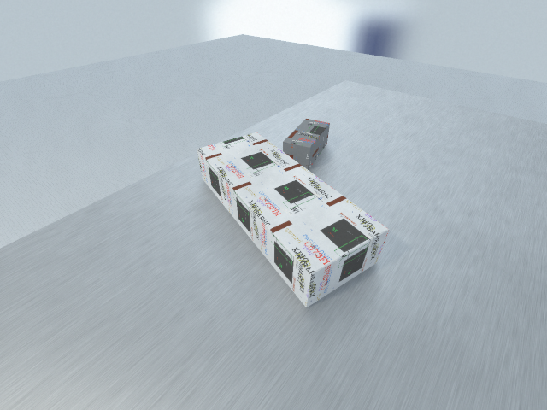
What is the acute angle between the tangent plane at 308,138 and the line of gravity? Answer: 90 deg
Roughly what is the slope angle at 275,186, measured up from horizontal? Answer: 0 deg
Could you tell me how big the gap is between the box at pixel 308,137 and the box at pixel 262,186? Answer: 0.028 m
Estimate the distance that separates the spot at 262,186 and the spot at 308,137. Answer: 0.156 m
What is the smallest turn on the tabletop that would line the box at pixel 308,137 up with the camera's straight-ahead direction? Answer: 26 deg
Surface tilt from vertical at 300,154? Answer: 0 deg
